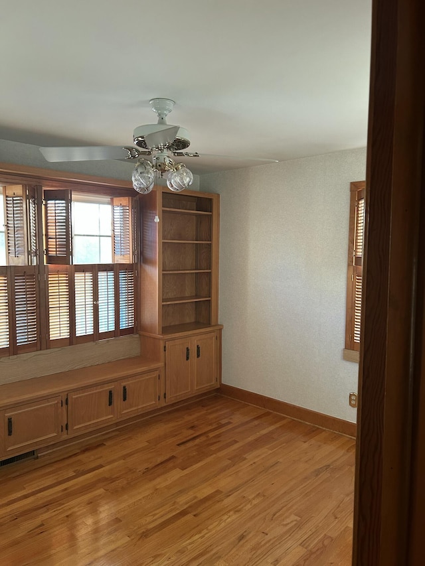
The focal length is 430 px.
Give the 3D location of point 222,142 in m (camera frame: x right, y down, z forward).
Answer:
(0.09, -1.18, 3.65)

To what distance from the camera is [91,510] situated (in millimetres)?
2846

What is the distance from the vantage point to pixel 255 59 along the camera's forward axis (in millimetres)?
2020

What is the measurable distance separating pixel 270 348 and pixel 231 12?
3462 millimetres

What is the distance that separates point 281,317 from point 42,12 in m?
3.44

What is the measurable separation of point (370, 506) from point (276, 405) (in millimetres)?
3990

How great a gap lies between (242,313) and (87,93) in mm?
2959

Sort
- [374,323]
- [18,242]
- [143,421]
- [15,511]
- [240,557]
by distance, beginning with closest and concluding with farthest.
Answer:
1. [374,323]
2. [240,557]
3. [15,511]
4. [18,242]
5. [143,421]

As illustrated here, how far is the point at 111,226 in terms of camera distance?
13.9ft

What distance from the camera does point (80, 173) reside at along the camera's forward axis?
13.2 ft

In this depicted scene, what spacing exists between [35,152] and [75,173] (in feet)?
1.21

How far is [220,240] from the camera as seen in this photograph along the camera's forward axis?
16.6ft

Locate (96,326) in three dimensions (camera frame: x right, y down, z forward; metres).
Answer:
(-1.13, 0.43, 4.22)

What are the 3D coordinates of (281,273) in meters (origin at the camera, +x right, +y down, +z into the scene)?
(0.71, -0.10, 4.45)

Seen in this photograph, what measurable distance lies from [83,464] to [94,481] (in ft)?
1.05

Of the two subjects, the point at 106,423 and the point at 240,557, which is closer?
the point at 240,557

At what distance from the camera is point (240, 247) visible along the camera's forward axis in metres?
4.84

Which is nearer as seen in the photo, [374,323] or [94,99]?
[374,323]

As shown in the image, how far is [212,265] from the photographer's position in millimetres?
5023

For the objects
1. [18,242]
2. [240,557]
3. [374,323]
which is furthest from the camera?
[18,242]

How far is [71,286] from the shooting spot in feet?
13.0

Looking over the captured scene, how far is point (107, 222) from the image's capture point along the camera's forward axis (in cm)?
423

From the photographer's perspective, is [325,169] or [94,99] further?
[325,169]
